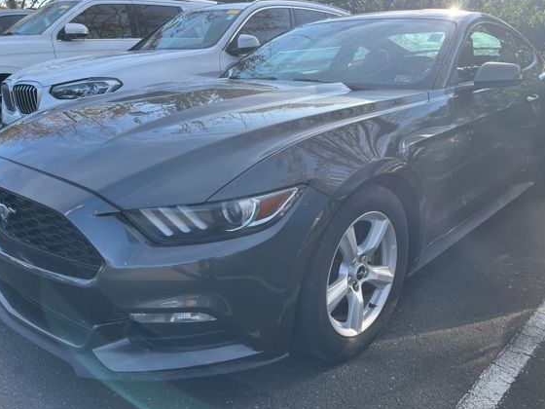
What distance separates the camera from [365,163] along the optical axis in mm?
2321

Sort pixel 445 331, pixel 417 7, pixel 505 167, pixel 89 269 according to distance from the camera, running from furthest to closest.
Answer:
pixel 417 7
pixel 505 167
pixel 445 331
pixel 89 269

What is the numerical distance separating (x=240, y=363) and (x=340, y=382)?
0.56 metres

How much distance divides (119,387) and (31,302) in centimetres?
51

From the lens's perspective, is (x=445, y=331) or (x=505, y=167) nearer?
(x=445, y=331)

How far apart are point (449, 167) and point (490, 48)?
1.46 meters

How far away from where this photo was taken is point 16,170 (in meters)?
2.20

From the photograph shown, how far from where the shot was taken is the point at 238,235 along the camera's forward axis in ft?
6.29

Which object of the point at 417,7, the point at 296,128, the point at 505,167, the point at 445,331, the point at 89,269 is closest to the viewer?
the point at 89,269

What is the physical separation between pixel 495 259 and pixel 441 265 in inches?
15.7

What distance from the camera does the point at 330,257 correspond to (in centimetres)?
217

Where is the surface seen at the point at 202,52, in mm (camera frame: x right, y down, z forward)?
(-735, -1611, 5646)

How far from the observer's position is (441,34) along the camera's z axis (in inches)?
131

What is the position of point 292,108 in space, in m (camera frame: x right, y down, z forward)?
(0.10, -0.46, 2.56)

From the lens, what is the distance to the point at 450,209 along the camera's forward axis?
3.10 meters

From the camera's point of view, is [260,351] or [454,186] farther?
[454,186]

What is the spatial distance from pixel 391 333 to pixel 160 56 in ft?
12.3

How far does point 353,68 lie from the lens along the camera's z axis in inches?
132

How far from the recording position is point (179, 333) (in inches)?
76.7

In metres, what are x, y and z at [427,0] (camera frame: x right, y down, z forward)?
(2.99, -3.92, 10.13)

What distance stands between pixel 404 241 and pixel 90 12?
19.3ft

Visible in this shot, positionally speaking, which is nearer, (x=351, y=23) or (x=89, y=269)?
(x=89, y=269)

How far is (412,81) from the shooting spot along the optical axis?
312 cm
